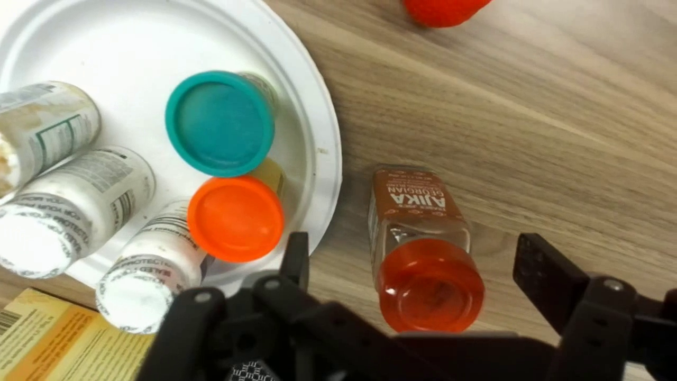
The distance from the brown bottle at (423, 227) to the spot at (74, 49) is 22 cm.
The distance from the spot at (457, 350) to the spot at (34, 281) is 33 cm.
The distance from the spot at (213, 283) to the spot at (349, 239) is 10 cm.
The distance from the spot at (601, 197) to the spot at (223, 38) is 26 cm.
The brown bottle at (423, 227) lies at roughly 17 cm from the camera.
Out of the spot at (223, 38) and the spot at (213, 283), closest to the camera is the spot at (223, 38).
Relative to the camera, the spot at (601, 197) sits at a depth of 26 cm.
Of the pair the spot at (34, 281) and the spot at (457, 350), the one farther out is the spot at (34, 281).
